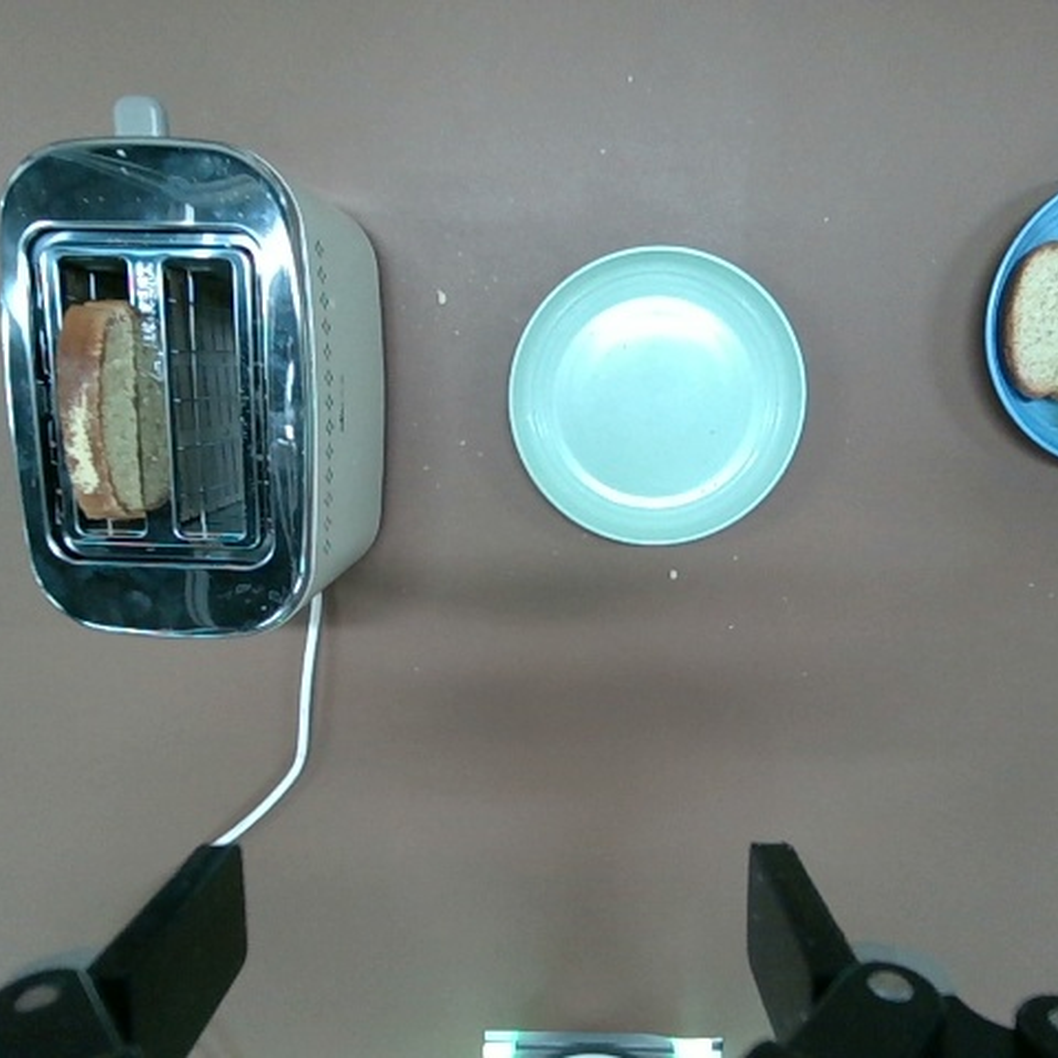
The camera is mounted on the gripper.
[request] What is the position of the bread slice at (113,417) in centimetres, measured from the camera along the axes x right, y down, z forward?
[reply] -20.3, -5.6, 39.2
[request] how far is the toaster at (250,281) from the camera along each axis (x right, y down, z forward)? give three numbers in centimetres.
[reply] -14.6, -12.4, 41.0
